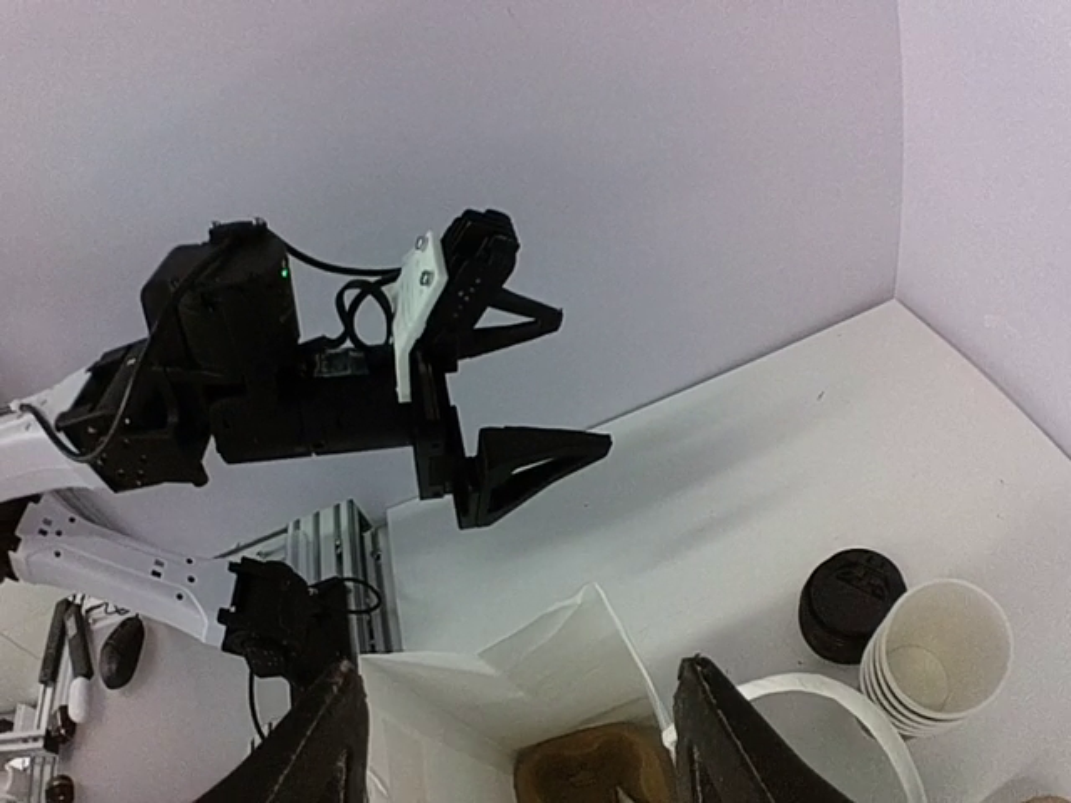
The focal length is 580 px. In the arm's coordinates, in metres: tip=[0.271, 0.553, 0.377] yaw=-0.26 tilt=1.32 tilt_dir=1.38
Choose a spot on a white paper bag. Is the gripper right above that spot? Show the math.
White paper bag: pixel (456, 718)
Where the gripper would land: below the image
Gap right in the image ≈ -0.106 m
Gap up in the image ≈ 0.069 m
Image right, in the arm's axes = (cos(yaw), sin(yaw)) = (cos(-0.26), sin(-0.26)) = (0.966, -0.257)
Image up, in the arm's axes = (-sin(yaw), cos(yaw)) = (0.257, 0.966)
Move = gap right · image right + gap up · image up = -0.106 · (0.966, -0.257) + 0.069 · (0.257, 0.966) = (-0.085, 0.094) m
New position = tip + move = (0.271, 0.553) + (-0.085, 0.094) = (0.186, 0.647) m
Distance to move = √((-0.085)² + 0.094²) = 0.127 m
Lined up (within 0.02 m)? 0.127 ≥ 0.02, so no
